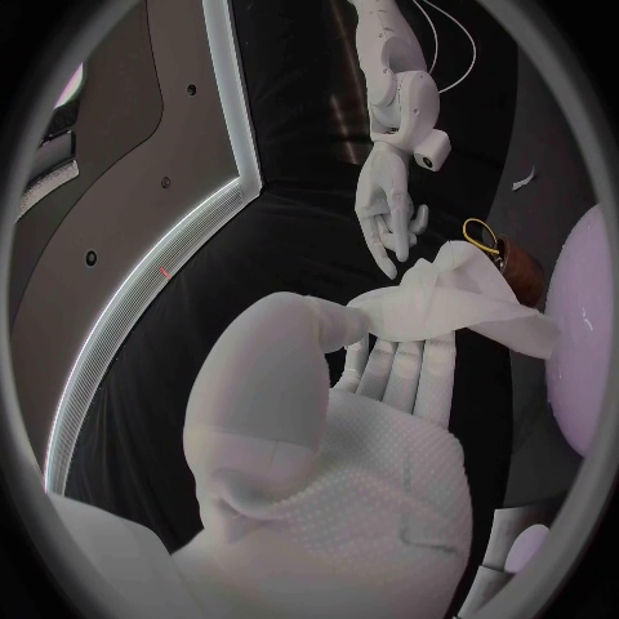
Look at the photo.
straight-line distance the point at (316, 146) to the point at (191, 234) (centimeters): 105.2
the point at (263, 159) farther than the point at (297, 230) by (centimeters): 28.4
real distance the point at (227, 134) to the point at (263, 159) (centimeters): 39.0
the point at (187, 230) depth from viewpoint (centimeters): 104.2
